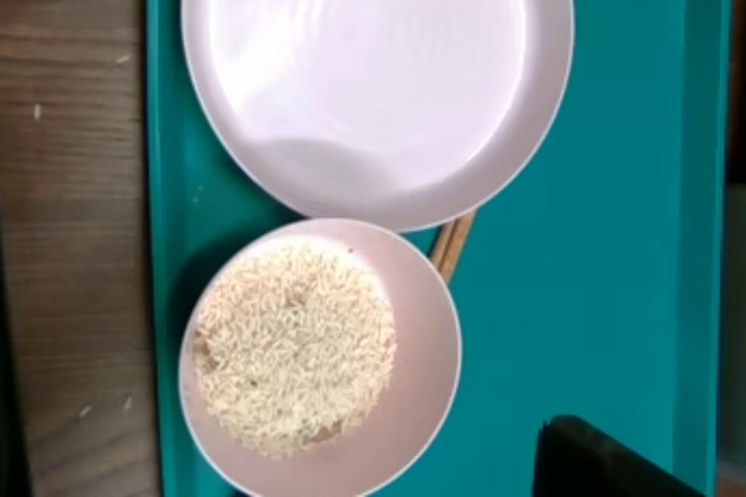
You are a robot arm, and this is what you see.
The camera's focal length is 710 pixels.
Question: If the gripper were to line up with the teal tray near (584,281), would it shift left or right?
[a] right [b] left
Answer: [a]

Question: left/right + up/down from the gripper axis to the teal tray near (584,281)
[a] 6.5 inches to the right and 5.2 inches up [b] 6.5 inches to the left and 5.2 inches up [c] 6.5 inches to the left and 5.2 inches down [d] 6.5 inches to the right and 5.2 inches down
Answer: [d]

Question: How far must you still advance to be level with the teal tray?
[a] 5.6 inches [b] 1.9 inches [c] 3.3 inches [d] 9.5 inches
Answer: [d]

